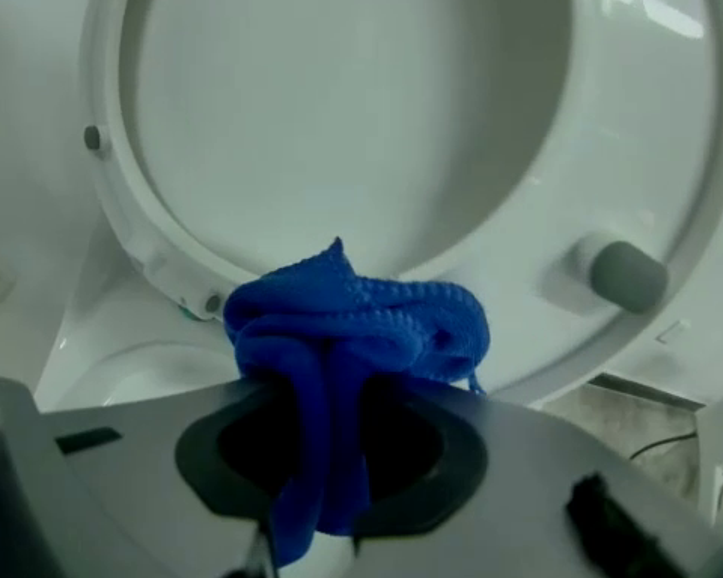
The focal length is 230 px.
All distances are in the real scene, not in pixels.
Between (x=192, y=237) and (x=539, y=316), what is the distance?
22.0 centimetres

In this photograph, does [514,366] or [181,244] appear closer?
[514,366]

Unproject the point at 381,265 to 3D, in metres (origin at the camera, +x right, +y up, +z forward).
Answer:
(0.010, 0.011, 0.111)

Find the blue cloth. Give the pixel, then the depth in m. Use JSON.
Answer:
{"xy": [353, 322], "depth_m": 0.086}

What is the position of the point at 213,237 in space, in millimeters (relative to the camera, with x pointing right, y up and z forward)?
(-103, 34, 135)

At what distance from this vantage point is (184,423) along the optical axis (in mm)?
49

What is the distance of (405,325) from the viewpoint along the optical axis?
8.9cm

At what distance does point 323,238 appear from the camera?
11.4 centimetres

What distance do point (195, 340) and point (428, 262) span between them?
0.508 ft

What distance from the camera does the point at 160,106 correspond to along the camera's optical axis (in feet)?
0.27

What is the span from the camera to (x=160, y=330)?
13.2 cm

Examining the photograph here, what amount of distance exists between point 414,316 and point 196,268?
165 mm

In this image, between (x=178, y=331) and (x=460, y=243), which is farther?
(x=178, y=331)

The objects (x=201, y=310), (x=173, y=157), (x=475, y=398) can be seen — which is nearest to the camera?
(x=475, y=398)

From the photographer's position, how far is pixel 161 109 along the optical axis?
8.2cm

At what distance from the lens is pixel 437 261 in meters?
0.10

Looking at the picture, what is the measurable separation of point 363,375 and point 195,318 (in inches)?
5.07

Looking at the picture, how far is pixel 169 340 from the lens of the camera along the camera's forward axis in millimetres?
131
